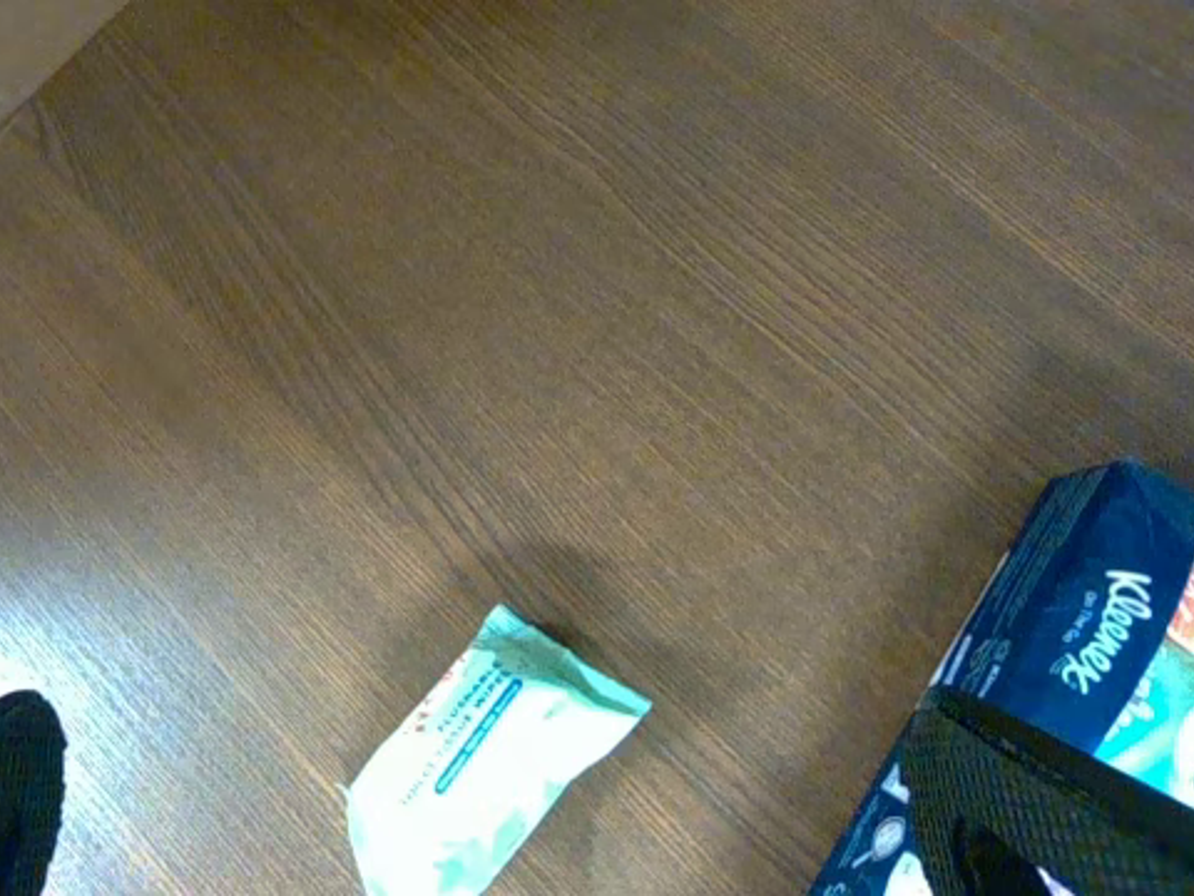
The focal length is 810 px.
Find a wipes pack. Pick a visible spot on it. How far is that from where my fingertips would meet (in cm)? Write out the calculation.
Where the fingertips would meet: at (506, 736), depth ≈ 9.5 cm
Wipes pack: at (521, 718), depth ≈ 28.8 cm
Forward = object depth − fingertip depth = 28.8 − 9.5 = 19.3 cm
Right of the fingertips ≈ 0.3 cm
Down from the fingertips ≈ 6.2 cm
Distance = √(forward² + right² + down²) = √(19.3² + 0.3² + 6.2²) = 20.3 cm
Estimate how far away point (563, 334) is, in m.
0.363
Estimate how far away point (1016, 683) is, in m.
0.268
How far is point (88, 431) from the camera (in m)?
0.379
